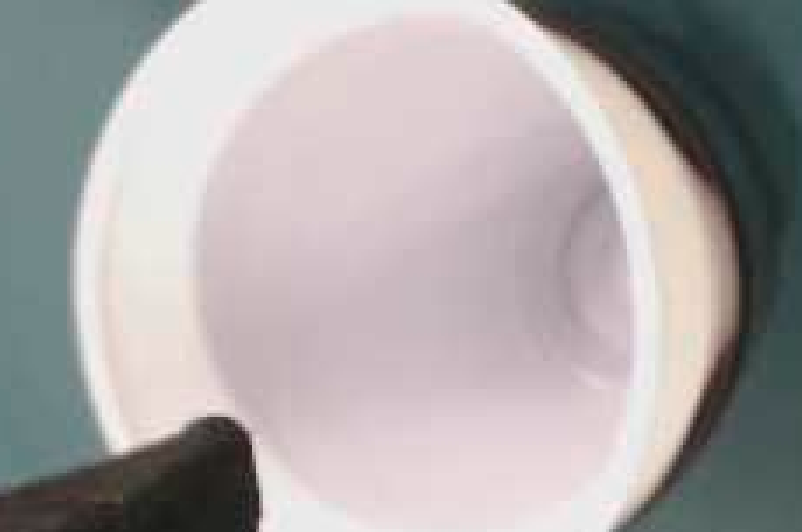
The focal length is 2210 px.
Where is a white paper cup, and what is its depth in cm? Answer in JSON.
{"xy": [390, 229], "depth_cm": 29.8}
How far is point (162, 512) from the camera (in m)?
0.108
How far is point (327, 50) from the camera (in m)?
0.266
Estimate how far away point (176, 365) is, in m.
0.268
